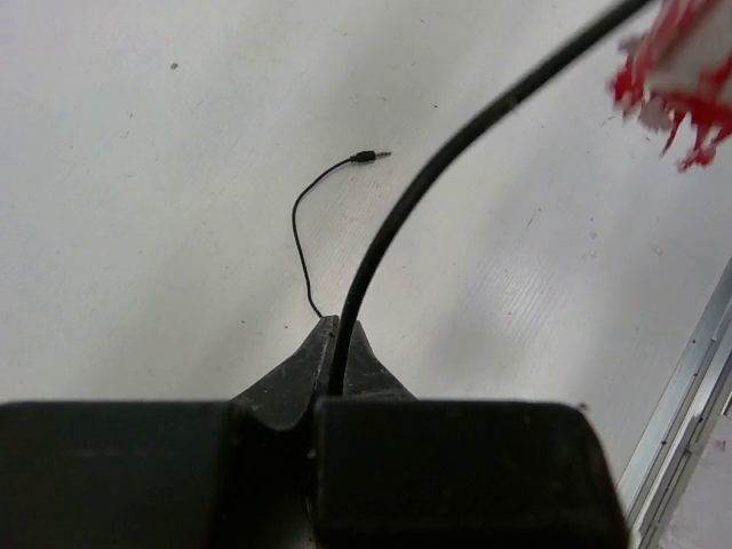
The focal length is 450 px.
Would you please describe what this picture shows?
A dark gripper is held over a pale, lightly speckled surface where a thin black cable with a small plug lies, with another black cable curving across the view, a blurry red and white object at the upper right and a metallic edge at the lower right.
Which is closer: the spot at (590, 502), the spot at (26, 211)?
the spot at (590, 502)
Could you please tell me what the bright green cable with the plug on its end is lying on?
The cable with the plug is black rather than green, and it is lying on a pale, whitish surface.
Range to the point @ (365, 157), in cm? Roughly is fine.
37 cm
